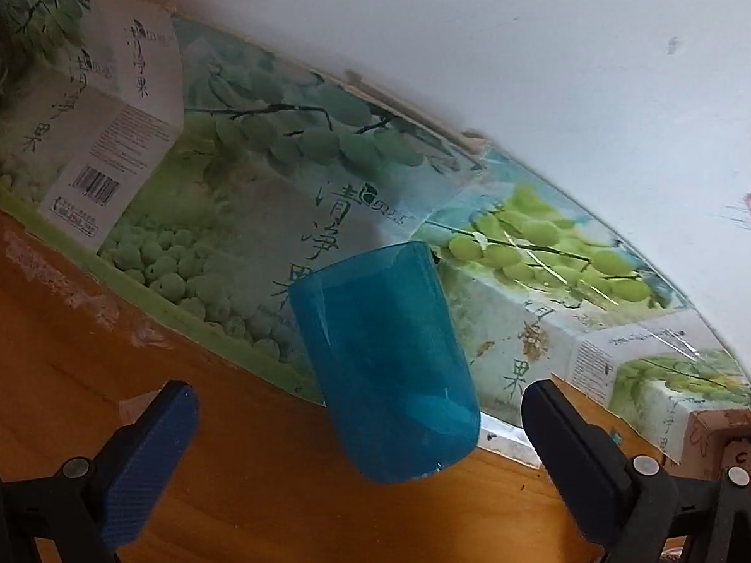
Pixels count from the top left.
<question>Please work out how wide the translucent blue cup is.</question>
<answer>About 6.4 cm</answer>
